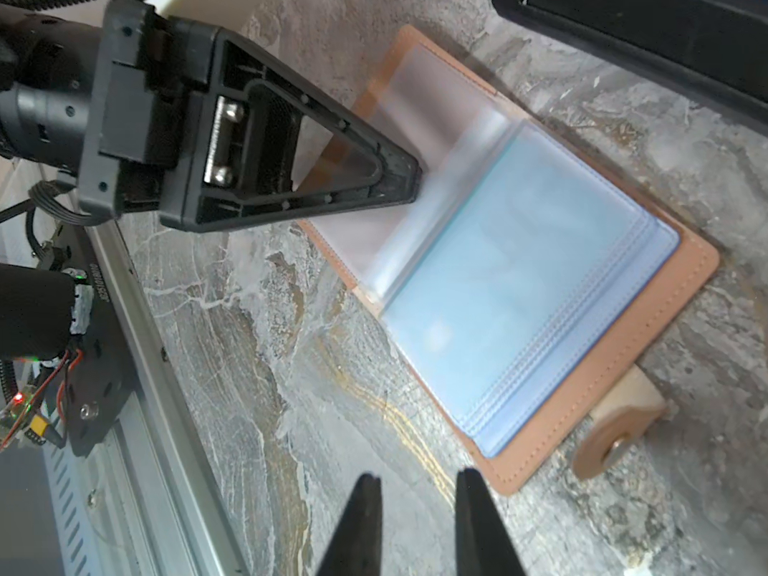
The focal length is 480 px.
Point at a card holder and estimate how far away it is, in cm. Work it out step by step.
Position in the image: (529, 274)
Opposite edges: (393, 340), (563, 144)
Size in pixels = √((563 - 393)² + (340 - 144)²) = 259 px
Physical size ≈ 9.7 cm
Depth = focal length · physical size / size in pixels = 480 · 9.7 / 259 = 18.0 cm
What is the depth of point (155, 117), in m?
0.152
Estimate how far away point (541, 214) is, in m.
0.173
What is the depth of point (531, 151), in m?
0.178
